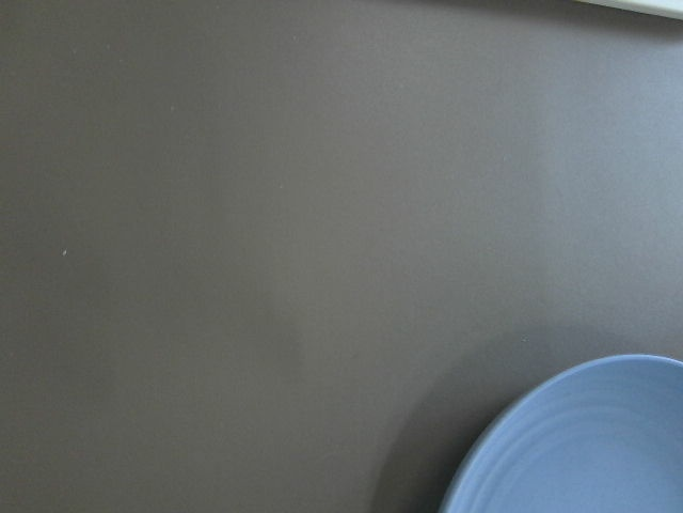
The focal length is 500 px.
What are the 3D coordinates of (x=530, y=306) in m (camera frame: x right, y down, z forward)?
(0.100, 0.025, 0.262)

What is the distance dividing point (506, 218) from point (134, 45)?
0.651ft

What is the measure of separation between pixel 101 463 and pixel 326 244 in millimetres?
133

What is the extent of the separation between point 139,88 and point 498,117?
0.591 feet

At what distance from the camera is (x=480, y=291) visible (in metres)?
0.255

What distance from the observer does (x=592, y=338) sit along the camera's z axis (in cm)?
27.0

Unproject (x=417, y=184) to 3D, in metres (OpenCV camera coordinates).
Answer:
(0.038, -0.038, 0.251)

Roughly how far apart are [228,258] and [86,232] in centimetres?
6.0

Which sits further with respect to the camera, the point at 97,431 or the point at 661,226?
the point at 661,226

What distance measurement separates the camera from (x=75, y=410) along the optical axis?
0.669 ft

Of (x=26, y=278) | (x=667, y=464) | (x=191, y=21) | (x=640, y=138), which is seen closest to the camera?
(x=26, y=278)

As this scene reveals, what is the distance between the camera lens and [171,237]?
21.9cm

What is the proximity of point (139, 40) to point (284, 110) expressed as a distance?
7.1 centimetres

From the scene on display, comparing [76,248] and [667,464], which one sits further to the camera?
[667,464]

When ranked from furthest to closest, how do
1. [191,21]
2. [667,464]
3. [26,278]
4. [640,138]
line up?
[640,138] → [667,464] → [191,21] → [26,278]

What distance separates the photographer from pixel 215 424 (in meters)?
0.217

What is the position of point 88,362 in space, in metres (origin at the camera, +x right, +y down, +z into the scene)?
(-0.106, 0.043, 0.206)

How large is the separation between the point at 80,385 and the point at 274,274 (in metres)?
0.093

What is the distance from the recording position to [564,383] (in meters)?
0.233

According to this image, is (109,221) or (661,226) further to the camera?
(661,226)

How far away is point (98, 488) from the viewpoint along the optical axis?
0.204m

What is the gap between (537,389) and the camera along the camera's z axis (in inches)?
8.93

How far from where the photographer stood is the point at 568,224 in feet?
0.892
